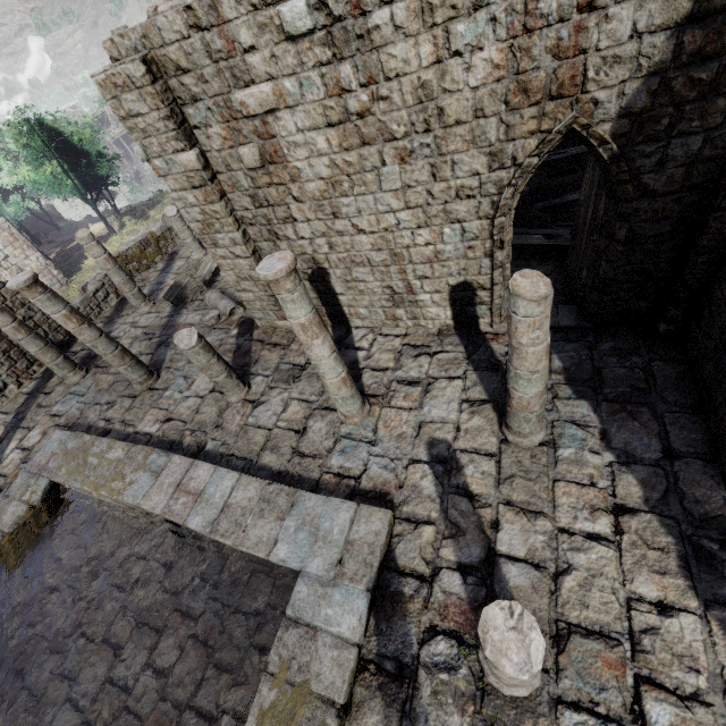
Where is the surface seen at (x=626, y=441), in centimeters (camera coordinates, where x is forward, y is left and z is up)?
(609, -442, -132)

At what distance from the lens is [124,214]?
33719 millimetres

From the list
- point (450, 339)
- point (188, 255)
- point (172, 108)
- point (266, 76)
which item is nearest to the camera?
point (266, 76)

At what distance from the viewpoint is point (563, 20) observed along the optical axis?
4586 mm

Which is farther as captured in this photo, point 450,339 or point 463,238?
point 450,339

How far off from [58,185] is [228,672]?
3325 cm

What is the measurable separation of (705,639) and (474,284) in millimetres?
6418

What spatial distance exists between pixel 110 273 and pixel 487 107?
13.4m

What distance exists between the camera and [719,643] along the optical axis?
4.30 m

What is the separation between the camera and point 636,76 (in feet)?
15.6

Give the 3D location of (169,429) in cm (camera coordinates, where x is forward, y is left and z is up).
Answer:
(936, 499, -171)

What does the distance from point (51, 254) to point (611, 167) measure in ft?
147

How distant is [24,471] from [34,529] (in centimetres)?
209

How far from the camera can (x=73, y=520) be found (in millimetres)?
8664

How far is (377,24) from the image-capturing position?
520 cm

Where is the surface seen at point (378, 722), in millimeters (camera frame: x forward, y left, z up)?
(4652, -196, -4601)

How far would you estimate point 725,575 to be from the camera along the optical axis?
4680 mm

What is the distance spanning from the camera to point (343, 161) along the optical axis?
6801mm

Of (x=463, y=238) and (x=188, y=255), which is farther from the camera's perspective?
(x=188, y=255)

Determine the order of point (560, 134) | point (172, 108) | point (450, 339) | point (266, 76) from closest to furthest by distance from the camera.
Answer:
point (560, 134)
point (266, 76)
point (172, 108)
point (450, 339)

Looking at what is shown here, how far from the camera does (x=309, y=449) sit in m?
7.79

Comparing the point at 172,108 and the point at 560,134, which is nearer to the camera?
the point at 560,134

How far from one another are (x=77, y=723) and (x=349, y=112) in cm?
1094
